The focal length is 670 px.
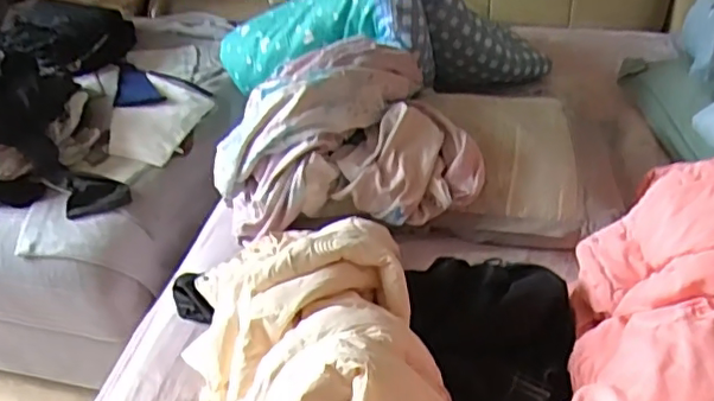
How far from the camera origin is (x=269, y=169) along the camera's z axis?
1.148 metres

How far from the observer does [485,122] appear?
1.168 metres

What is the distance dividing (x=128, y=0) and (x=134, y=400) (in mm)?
1365

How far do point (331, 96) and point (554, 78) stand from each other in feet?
2.066

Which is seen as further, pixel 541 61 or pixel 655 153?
pixel 541 61

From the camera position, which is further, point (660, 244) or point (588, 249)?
point (588, 249)

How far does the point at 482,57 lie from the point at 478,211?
44.6 cm

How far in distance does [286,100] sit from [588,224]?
538mm

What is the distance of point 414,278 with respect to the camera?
1.000 metres

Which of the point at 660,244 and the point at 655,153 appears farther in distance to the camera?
the point at 655,153

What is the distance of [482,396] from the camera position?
84.8cm

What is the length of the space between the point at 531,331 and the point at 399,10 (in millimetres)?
659

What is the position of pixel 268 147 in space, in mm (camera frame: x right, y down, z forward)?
(-149, -89, 1137)

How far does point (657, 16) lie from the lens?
1.668 metres

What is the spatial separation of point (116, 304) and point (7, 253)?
22.4 centimetres

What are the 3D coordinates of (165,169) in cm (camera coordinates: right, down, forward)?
(-40.5, -6.6, 142.6)

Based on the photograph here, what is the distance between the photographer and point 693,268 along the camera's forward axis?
0.810m

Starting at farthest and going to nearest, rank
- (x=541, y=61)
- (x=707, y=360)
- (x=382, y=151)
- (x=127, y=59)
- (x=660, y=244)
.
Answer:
1. (x=127, y=59)
2. (x=541, y=61)
3. (x=382, y=151)
4. (x=660, y=244)
5. (x=707, y=360)

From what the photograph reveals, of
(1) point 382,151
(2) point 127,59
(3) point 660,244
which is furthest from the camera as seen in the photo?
(2) point 127,59

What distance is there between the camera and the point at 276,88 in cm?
116.2

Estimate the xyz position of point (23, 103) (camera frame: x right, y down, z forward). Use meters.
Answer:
(-0.675, -0.195, 1.365)

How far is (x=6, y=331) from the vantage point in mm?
1379

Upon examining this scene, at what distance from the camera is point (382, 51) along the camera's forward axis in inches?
47.34
